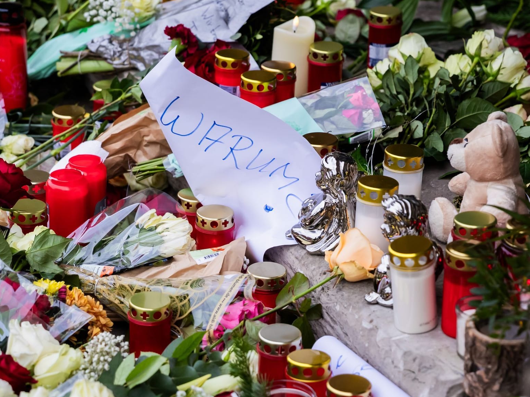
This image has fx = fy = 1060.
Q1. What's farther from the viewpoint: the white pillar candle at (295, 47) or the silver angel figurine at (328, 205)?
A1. white pillar candle

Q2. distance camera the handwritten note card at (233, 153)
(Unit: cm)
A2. 158.5

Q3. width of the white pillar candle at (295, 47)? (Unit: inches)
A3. 2.7

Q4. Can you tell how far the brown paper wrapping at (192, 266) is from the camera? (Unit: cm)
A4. 149.8

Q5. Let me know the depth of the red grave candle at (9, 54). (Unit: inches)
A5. 79.3

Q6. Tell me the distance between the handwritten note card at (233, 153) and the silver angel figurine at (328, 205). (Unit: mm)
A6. 192

